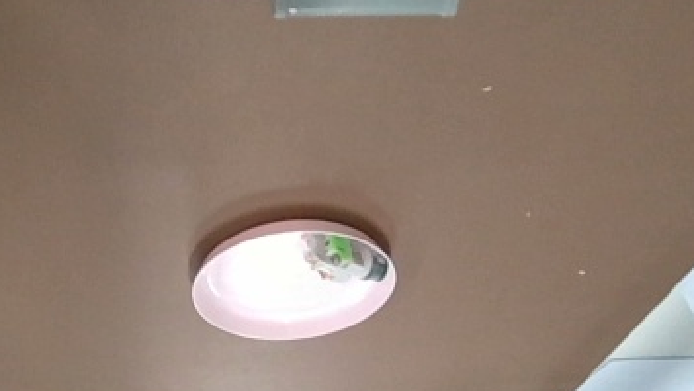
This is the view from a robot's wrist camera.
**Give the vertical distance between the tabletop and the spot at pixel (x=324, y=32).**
0.0 cm

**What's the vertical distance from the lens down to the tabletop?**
36.8 cm

